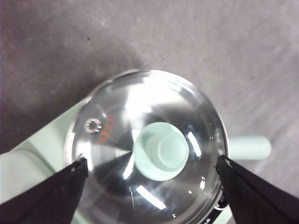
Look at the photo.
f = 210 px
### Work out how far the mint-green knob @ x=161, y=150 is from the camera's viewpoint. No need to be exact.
About 16 centimeters.

